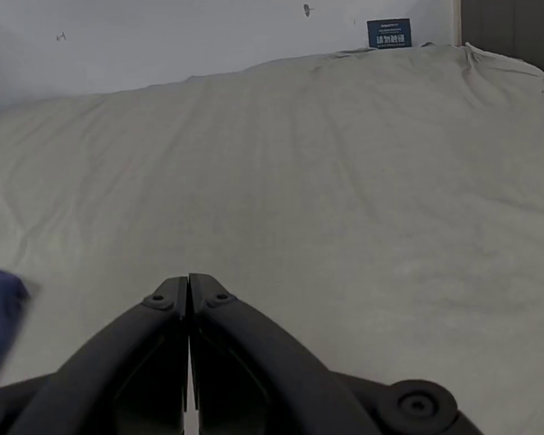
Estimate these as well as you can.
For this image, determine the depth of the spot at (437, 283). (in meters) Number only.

0.293

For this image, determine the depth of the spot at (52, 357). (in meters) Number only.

0.237

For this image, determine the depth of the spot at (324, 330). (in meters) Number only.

0.273

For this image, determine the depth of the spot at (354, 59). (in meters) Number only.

0.904

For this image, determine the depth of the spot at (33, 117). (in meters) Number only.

0.835

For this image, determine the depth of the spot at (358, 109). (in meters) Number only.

0.601

